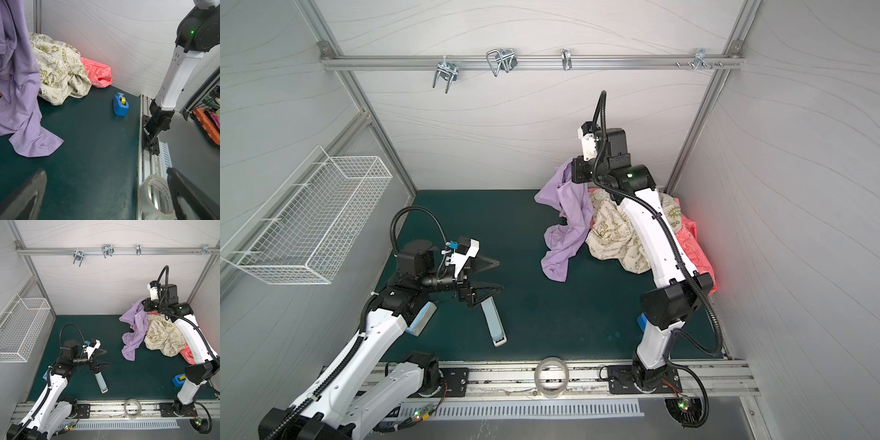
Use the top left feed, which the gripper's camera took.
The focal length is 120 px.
Where along the depth axis is the mat at x=86, y=146, counting from the camera? A rough figure will do. -> Depth: 41 cm.
Where along the depth axis is the coral-pink cloth at x=98, y=72, counting from the camera? A rough figure will do. -> Depth: 71 cm.
Where along the depth axis is the surface at x=180, y=180, counting from the camera? A rough figure will do. -> Depth: 8 cm.
Where along the depth axis is the surface at x=9, y=40, counting from the camera? A rough figure will do. -> Depth: 25 cm.
Where along the depth axis is the surface at x=126, y=90, counting from the camera? A rough figure will do. -> Depth: 86 cm.
